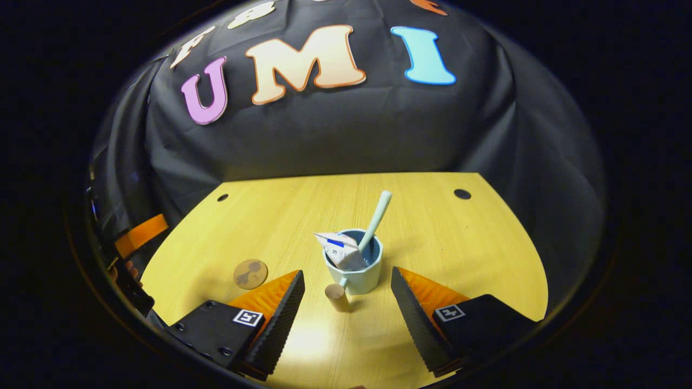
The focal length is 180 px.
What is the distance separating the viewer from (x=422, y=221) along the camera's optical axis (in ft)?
1.202

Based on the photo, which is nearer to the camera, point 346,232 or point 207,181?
point 346,232

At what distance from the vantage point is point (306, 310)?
220 millimetres

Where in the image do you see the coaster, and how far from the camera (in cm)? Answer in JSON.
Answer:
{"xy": [250, 273], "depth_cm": 28.3}

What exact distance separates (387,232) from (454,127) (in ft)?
1.552

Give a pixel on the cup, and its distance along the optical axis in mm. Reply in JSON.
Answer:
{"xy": [354, 270], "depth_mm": 188}

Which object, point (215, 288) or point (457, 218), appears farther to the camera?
point (457, 218)

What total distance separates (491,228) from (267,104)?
0.779 metres

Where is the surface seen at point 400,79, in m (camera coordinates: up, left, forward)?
(0.425, -0.169, 0.399)

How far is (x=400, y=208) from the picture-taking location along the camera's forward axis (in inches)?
16.43

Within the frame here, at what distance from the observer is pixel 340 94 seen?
45.1cm

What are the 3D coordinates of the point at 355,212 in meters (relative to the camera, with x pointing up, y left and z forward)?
(-0.038, -0.022, 0.429)

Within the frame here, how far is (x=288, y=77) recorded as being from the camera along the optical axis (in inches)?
16.21

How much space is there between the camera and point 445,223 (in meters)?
0.348

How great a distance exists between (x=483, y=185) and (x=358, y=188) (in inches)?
17.24

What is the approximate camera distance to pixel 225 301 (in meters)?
0.217

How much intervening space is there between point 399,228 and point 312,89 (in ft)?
1.728

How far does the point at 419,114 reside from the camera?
1.513 ft

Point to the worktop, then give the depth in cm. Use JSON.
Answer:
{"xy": [459, 243], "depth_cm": 29.0}

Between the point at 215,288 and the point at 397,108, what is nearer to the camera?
the point at 215,288
